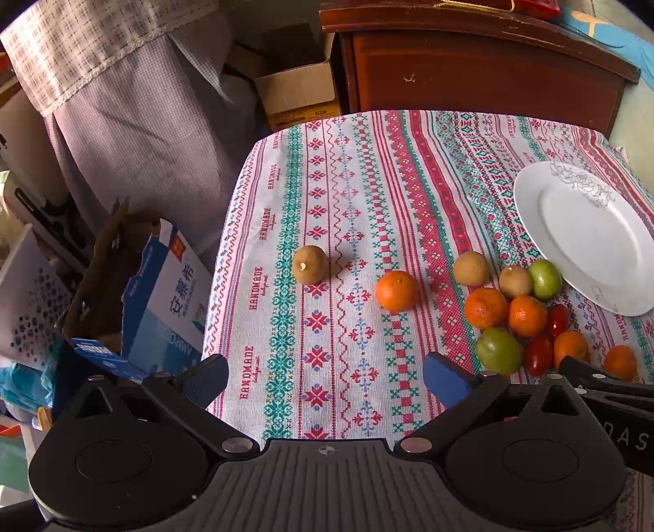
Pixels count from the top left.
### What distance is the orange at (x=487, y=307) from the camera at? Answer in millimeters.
around 186 millimeters

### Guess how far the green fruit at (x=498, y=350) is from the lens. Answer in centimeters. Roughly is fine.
around 17 centimeters

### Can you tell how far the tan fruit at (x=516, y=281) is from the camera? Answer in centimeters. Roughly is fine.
around 20 centimeters

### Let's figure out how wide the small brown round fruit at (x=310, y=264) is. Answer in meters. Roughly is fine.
around 0.03 meters

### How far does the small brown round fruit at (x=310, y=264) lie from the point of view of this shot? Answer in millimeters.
around 227 millimeters

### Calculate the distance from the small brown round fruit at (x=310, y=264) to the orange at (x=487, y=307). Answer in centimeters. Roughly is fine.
around 13 centimeters

